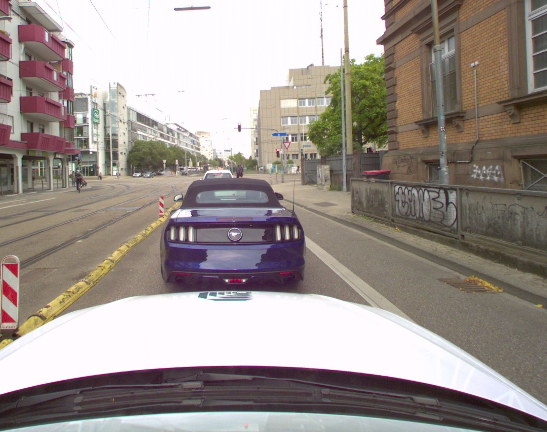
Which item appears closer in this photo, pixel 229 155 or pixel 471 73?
pixel 471 73

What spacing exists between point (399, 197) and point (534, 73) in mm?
4006

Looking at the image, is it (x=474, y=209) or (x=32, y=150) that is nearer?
(x=474, y=209)

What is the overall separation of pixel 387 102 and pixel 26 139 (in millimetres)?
24724

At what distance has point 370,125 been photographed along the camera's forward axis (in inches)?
1172

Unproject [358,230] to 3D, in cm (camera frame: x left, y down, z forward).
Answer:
(-194, 28, 847)

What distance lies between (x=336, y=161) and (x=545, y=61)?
1057cm

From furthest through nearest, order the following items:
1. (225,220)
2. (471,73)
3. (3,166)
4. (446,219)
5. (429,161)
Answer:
1. (3,166)
2. (429,161)
3. (471,73)
4. (446,219)
5. (225,220)

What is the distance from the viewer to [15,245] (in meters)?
6.22

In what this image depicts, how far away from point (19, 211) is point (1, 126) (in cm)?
985

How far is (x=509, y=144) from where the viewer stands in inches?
322

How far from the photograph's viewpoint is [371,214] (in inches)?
357

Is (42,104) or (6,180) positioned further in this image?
(6,180)

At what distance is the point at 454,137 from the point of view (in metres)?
9.93

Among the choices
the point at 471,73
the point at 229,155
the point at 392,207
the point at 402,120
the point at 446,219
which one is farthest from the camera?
the point at 229,155

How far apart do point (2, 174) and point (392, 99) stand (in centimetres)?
3031

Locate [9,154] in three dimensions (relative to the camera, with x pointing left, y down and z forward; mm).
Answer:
(19412, -4286, 20707)

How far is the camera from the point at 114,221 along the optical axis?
9.33m

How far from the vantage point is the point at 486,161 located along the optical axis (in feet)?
28.7

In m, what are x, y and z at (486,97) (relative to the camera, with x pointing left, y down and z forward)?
(-5.17, -2.98, 8.73)

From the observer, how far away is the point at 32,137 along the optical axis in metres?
21.6

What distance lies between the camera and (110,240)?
6.73 metres

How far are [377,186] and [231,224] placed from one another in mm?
5809
